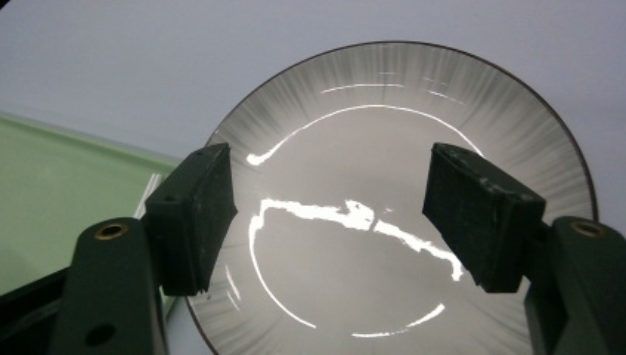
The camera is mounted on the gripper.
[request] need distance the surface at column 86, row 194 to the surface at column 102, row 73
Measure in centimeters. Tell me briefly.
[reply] Straight line: 15.4 centimeters.
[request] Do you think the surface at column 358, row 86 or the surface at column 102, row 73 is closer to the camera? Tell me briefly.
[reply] Looks like the surface at column 358, row 86.
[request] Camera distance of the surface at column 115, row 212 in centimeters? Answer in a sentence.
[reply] It's about 22.4 centimeters away.
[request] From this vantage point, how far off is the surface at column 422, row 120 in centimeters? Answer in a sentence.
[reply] The surface at column 422, row 120 sits about 17.9 centimeters away.
